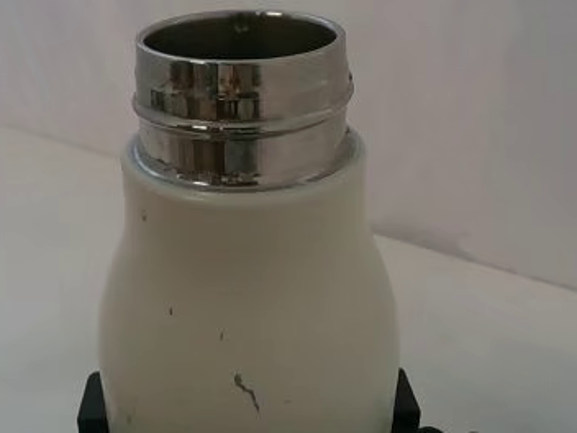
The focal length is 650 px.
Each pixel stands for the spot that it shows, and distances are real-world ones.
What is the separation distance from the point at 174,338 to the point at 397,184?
0.352m

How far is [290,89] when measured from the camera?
0.368 ft

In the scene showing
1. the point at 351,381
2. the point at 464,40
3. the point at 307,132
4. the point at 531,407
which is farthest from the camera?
the point at 464,40

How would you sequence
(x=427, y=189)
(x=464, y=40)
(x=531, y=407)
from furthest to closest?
(x=427, y=189)
(x=464, y=40)
(x=531, y=407)

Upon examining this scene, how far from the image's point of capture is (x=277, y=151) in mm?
115

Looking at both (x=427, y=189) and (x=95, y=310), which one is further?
(x=427, y=189)

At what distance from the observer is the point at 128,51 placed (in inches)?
20.46

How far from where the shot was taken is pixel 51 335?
0.381 metres

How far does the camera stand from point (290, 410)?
0.429 feet

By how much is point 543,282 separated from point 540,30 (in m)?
0.168

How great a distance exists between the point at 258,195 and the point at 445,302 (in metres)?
0.330

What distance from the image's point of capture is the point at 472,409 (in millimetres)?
345

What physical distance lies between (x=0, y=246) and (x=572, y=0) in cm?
40.6

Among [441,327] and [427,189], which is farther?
[427,189]

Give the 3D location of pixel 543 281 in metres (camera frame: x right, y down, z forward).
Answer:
(0.166, 0.042, 0.445)

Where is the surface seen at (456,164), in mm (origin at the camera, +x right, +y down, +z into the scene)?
(109, -34, 434)

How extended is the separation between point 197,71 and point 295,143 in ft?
0.071

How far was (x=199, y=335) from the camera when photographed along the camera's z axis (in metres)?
0.125

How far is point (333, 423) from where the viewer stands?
13.6 centimetres

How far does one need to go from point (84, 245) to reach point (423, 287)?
242 mm

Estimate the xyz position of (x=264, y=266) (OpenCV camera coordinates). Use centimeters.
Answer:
(-0.5, 0.9, 12.1)

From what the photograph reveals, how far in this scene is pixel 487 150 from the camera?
419mm

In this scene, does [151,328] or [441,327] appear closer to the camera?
[151,328]
